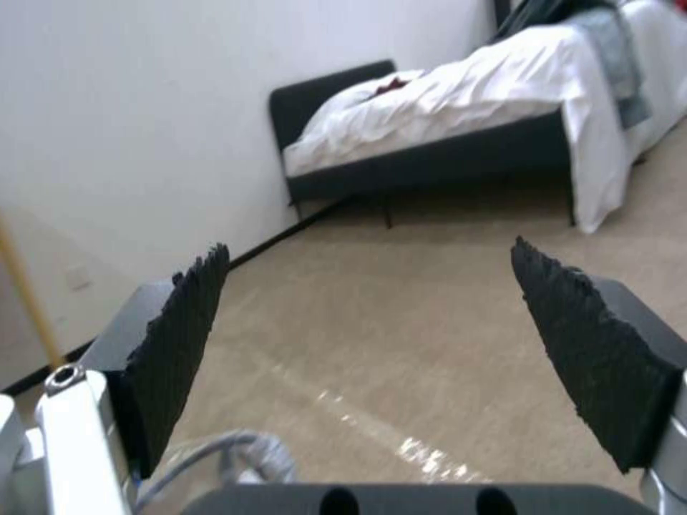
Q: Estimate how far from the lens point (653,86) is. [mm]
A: 1730 mm
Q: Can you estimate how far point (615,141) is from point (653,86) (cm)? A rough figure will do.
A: 89 cm
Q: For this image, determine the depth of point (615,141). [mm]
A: 1181 mm
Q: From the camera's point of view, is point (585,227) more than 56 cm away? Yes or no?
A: Yes
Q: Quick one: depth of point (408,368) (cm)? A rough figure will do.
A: 95 cm
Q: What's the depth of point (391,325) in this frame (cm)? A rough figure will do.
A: 115 cm
